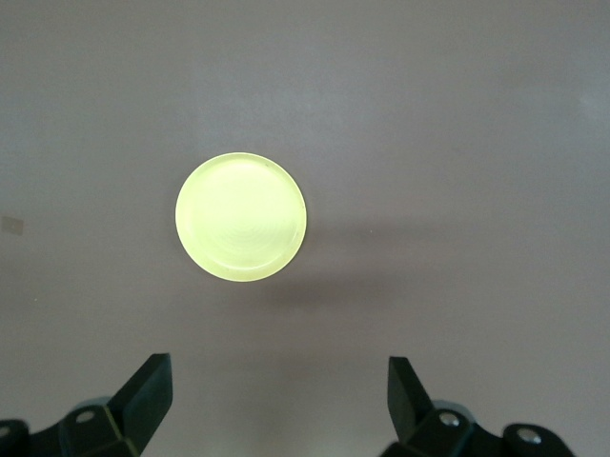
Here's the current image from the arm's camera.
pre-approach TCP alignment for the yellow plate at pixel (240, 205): 82 mm left; 52 mm up.
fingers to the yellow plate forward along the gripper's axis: 381 mm.
